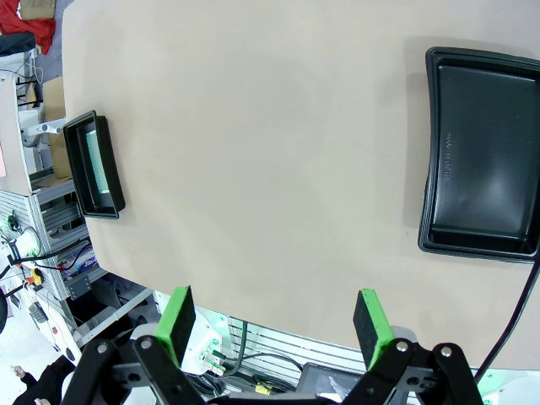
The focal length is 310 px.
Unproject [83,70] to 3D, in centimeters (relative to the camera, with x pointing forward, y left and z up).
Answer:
(43.8, 34.5, 25.8)

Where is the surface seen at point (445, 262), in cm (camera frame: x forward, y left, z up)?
(28.9, -19.2, -5.8)

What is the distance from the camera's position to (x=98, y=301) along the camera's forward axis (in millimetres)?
2326

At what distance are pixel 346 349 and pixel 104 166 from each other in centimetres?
57.2

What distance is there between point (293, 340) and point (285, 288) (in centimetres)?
28.4

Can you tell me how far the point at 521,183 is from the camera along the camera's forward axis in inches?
8.85

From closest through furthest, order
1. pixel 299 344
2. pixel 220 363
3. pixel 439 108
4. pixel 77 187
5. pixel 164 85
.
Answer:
pixel 439 108
pixel 164 85
pixel 77 187
pixel 299 344
pixel 220 363

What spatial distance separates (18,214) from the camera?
1.259 meters

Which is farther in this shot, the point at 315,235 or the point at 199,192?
the point at 199,192

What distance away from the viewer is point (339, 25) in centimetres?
25.7

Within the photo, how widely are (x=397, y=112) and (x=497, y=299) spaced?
244 mm

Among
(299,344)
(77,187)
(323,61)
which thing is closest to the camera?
(323,61)

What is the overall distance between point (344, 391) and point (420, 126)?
0.559 metres

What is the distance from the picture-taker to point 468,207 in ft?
0.849

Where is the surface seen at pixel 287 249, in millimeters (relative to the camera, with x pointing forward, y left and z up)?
(374, -21, -49)

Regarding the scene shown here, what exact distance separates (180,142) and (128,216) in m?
0.200

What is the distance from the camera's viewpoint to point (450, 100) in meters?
0.235

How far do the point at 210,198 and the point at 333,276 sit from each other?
19.0cm

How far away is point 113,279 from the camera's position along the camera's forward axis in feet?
6.803

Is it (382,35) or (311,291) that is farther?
(311,291)

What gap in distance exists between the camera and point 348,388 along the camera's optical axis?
21.97 inches

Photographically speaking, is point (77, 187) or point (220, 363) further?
point (220, 363)

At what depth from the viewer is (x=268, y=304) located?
41.9 centimetres
